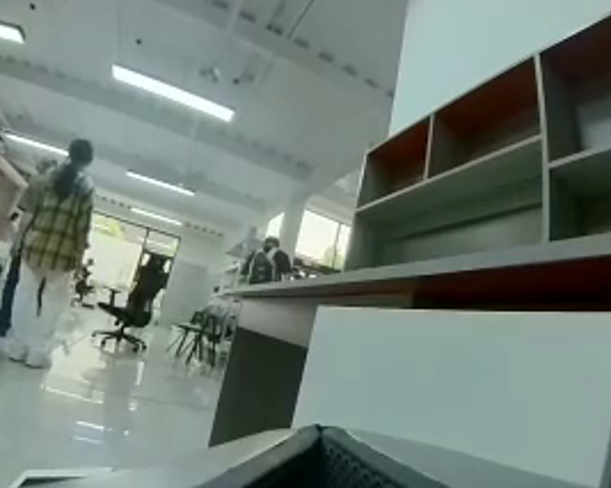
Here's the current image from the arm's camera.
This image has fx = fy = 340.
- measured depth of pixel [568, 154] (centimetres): 53
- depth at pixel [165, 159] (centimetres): 486
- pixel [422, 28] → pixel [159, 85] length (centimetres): 258
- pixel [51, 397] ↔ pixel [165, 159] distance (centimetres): 389
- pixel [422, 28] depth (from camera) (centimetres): 132
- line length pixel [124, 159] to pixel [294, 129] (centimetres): 261
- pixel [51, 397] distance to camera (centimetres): 164
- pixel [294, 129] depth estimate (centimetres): 399
